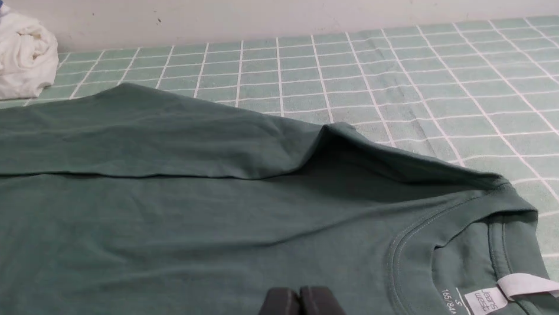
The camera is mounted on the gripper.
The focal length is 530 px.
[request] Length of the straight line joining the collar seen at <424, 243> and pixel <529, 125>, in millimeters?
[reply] I'd say 209 mm.
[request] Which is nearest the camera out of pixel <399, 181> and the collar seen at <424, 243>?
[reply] The collar seen at <424, 243> is closer.
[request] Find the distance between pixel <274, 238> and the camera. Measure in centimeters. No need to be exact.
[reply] Depth: 38 cm.
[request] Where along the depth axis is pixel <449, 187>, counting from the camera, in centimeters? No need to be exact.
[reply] Roughly 41 cm from the viewpoint.
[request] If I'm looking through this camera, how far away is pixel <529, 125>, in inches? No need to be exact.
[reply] Pixel <529, 125> sits about 20 in away.
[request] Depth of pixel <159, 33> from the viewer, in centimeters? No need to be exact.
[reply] The camera is 76 cm from pixel <159, 33>.
